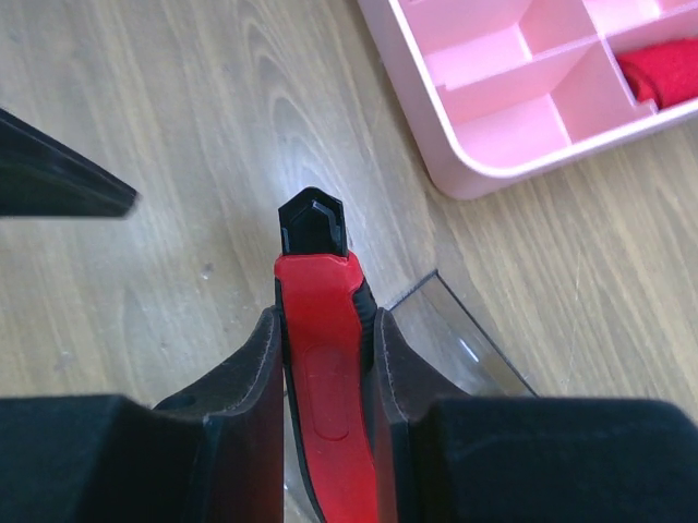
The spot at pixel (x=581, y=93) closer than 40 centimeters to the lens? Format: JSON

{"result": true}

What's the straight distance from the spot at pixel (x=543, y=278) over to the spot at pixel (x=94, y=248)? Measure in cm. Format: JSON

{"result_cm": 31.7}

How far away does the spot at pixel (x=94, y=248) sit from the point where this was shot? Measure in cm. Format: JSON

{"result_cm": 29.7}

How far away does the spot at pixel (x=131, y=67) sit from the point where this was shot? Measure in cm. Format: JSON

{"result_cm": 31.5}

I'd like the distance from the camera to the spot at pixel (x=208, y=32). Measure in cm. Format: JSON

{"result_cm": 32.0}

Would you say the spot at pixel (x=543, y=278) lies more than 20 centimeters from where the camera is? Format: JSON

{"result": true}

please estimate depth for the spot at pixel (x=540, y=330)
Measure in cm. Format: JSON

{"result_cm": 29.7}

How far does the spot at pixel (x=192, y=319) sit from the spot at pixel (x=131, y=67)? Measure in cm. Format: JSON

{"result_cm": 19.4}

